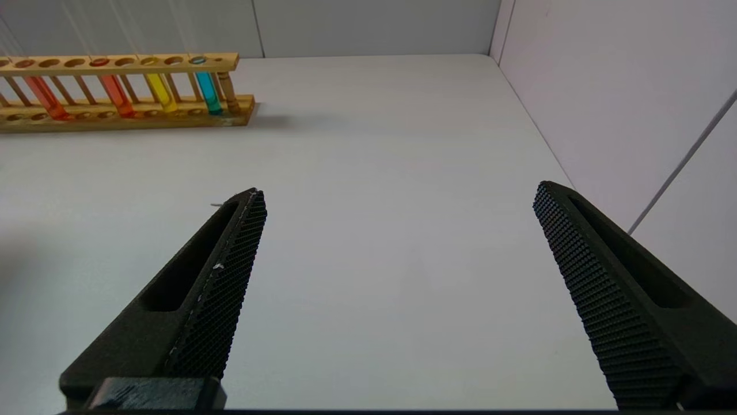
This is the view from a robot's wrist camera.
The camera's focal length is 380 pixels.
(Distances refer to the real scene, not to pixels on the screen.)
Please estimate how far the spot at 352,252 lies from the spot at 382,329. around 8.8 cm
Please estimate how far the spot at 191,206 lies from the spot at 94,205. around 9.3 cm
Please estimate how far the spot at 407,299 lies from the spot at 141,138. around 41.9 cm
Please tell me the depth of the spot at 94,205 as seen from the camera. around 37.3 cm
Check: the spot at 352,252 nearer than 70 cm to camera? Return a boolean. true
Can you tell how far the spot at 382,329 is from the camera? around 28.5 cm
